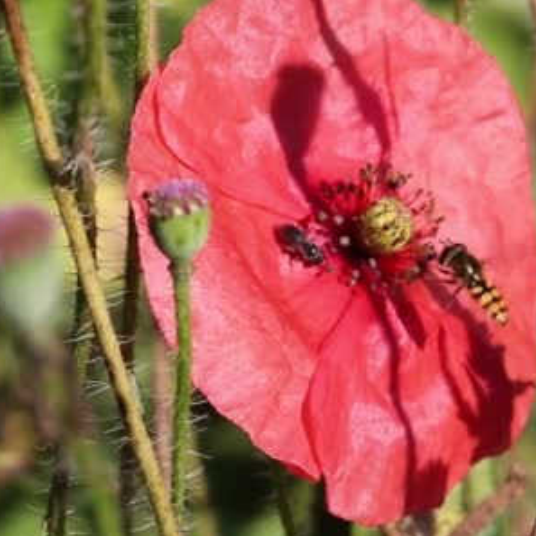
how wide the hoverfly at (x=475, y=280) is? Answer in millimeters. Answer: 3 millimetres.
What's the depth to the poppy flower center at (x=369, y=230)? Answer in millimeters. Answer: 306 millimetres.
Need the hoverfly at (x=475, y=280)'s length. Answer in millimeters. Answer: 12 millimetres.
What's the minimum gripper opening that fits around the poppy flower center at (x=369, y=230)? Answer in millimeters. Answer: 20 millimetres.
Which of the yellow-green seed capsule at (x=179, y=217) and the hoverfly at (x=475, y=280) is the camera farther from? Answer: The hoverfly.
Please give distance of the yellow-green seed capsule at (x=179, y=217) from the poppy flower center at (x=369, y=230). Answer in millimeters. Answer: 68 millimetres.
